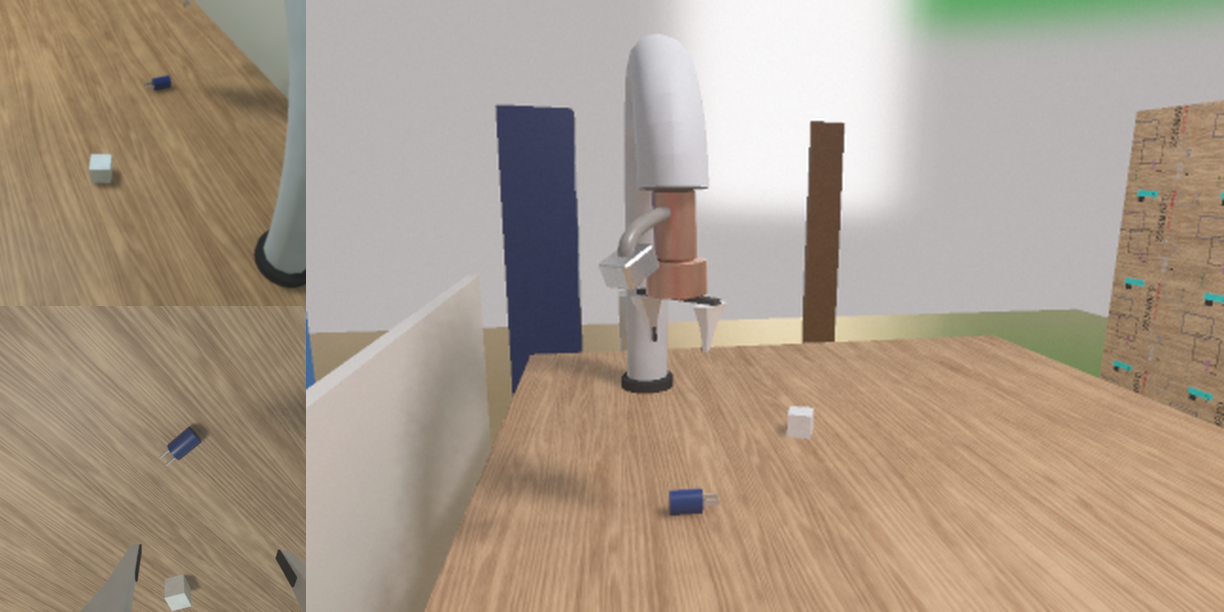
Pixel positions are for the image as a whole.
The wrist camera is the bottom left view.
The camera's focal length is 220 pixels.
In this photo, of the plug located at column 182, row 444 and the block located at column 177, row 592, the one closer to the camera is the plug.
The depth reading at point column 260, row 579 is 14.7 inches.
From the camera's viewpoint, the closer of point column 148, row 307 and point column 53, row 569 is point column 148, row 307.
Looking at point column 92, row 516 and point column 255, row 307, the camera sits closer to point column 255, row 307.
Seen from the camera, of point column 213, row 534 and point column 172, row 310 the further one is point column 213, row 534.
